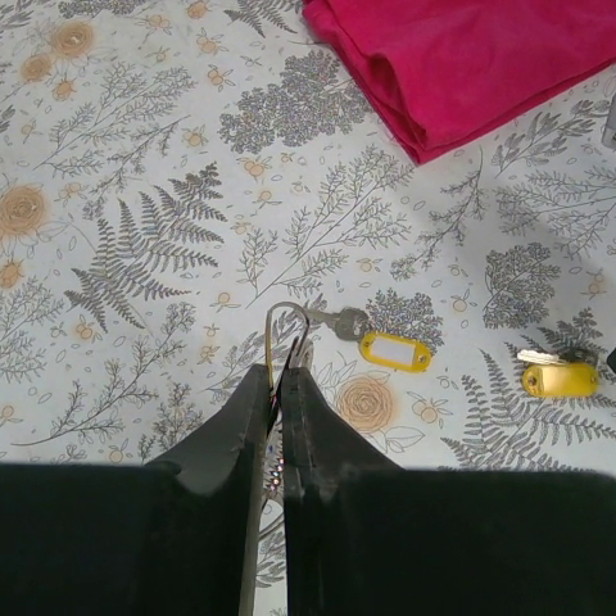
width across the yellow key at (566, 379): 2.0 cm
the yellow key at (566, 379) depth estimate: 32.8 cm
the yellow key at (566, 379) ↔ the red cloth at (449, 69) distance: 24.0 cm
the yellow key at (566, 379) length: 4.8 cm
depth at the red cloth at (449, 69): 37.4 cm
